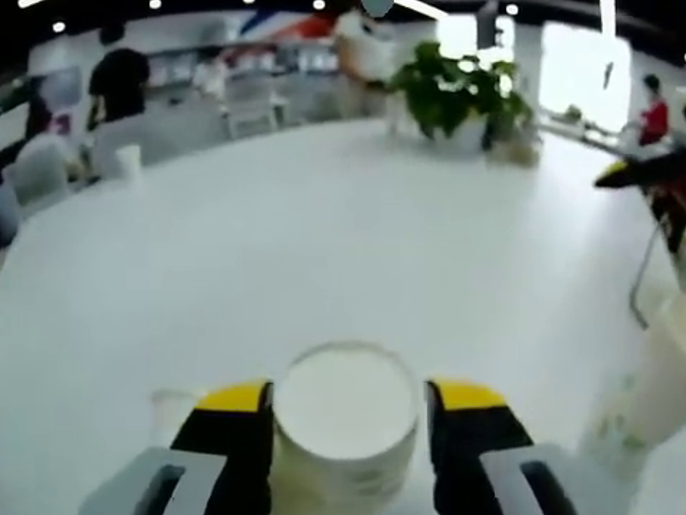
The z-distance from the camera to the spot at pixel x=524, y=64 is 150 in.
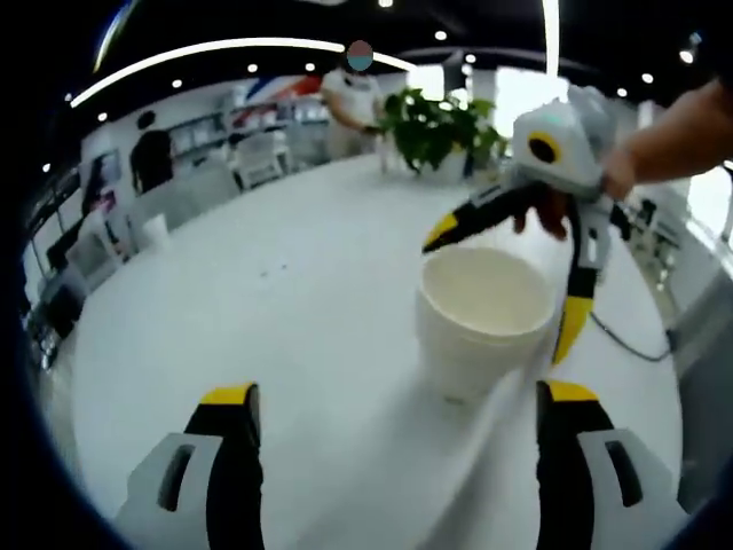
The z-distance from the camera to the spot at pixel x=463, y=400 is 7 in.
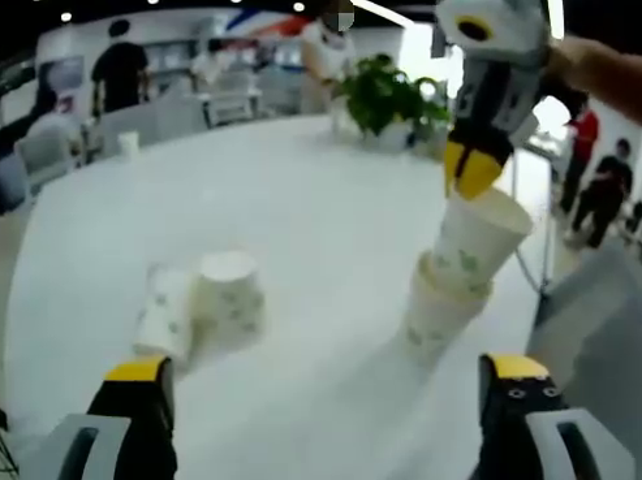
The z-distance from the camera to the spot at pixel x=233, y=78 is 103 in.
